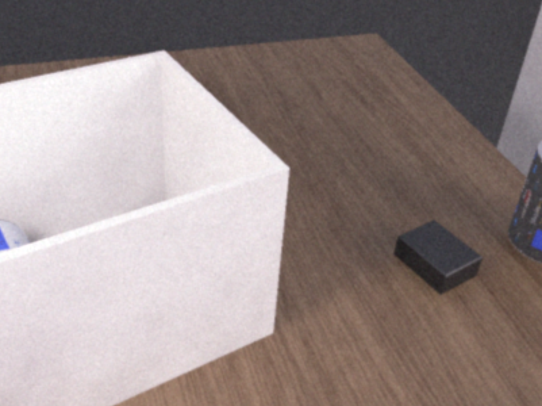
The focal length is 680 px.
What's the distance from my viewpoint to the block @ column 437, row 256? In millimeters, please. A rough figure will do. Say it as you would aloud.
=> Six hundred twenty-one millimetres
Estimate depth: point column 131, row 261. In millimeters, please. A rough figure will do. Say it as you would aloud.
=> Four hundred thirty-four millimetres
Estimate how far the block @ column 437, row 256 lies from point column 265, row 325 in the physical scene. In millimeters, please. A rough figure will do. Say it as you would aloud.
=> One hundred seventy-six millimetres
